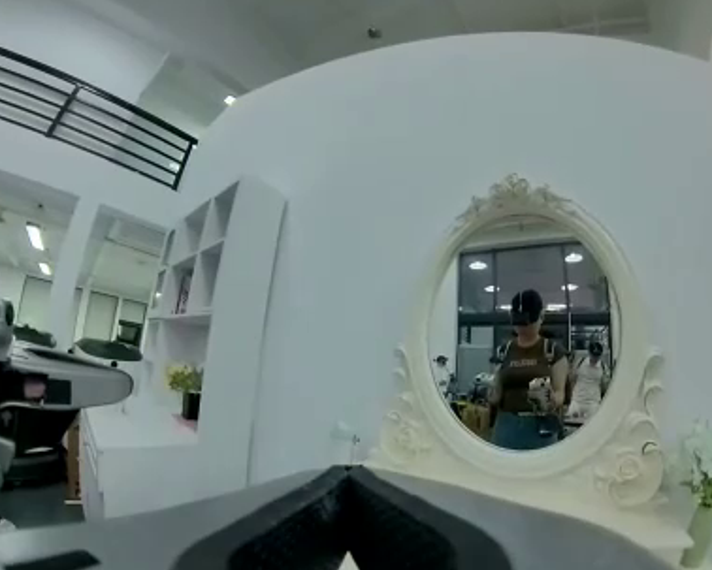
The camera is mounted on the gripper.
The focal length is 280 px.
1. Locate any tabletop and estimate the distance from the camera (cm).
[571, 503], 39.4 centimeters
